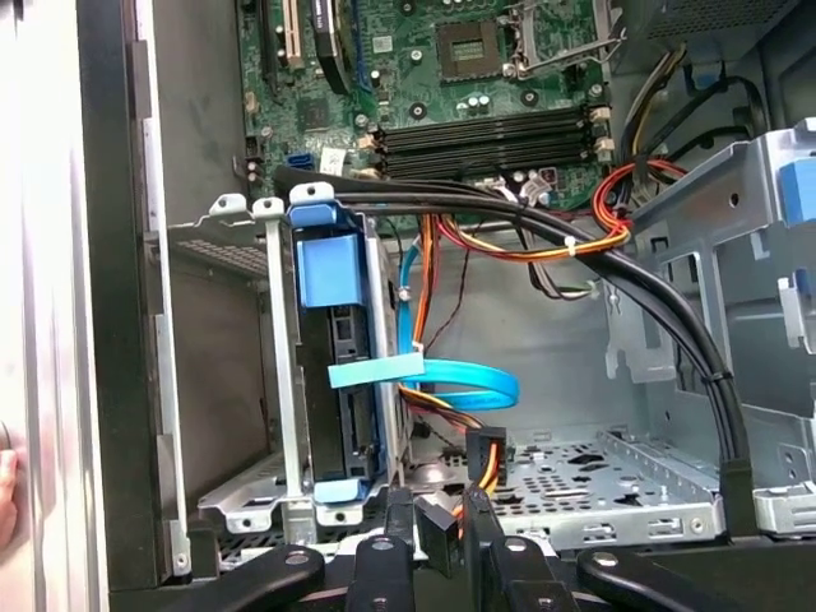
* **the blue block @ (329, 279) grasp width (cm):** 2.3
